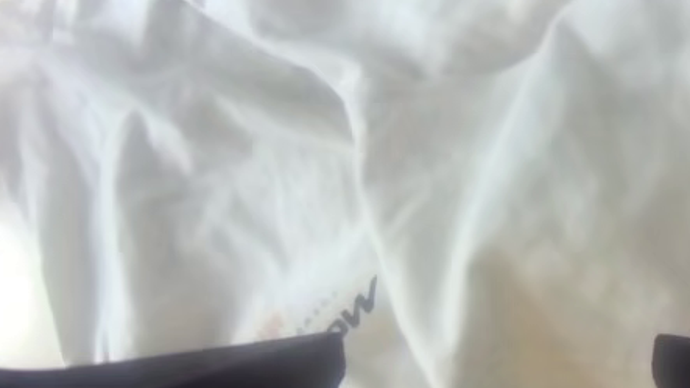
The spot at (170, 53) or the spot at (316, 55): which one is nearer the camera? the spot at (316, 55)
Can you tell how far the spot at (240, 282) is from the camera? approx. 0.24 m
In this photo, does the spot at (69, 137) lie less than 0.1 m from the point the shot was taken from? nope
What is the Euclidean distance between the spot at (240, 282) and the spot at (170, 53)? approx. 0.13 m
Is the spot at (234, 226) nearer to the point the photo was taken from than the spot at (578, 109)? nope
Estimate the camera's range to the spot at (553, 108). approx. 0.12 m
